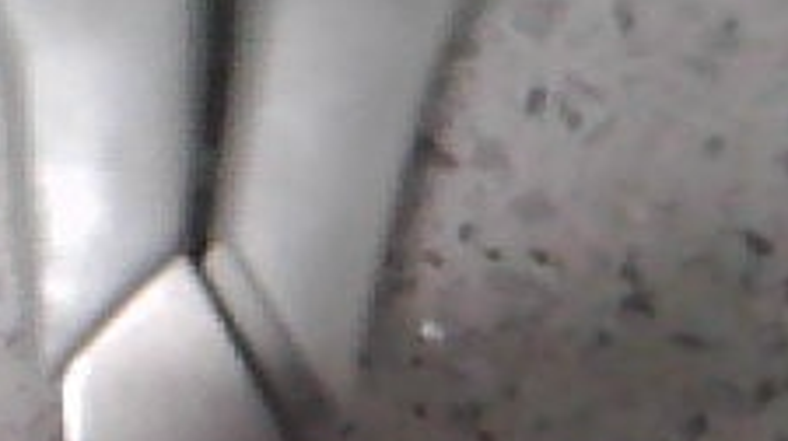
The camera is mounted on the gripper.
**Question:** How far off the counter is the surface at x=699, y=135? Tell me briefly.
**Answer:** It's 0.0 centimetres up.

